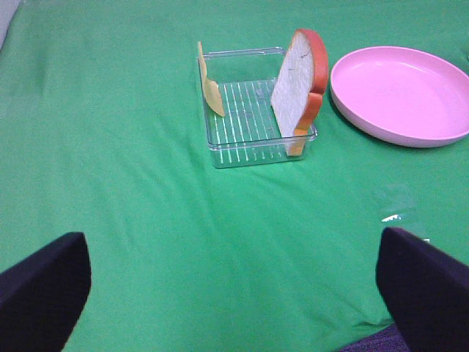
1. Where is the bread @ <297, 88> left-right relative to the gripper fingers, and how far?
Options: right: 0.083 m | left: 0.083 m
right: 0.083 m
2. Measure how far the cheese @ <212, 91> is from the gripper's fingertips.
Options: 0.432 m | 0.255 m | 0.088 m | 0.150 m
0.432 m
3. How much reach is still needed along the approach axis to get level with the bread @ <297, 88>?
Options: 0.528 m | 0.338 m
0.338 m
